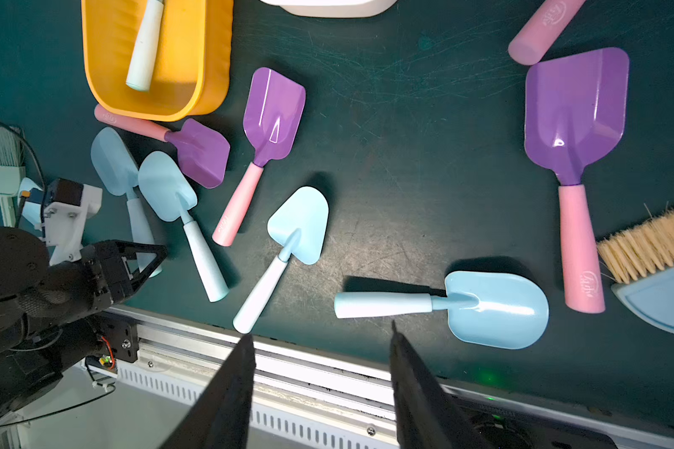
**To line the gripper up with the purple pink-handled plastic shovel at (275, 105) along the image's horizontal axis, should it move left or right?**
Left

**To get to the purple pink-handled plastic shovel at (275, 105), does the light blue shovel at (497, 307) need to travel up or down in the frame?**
Up

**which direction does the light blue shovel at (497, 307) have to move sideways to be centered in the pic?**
Left

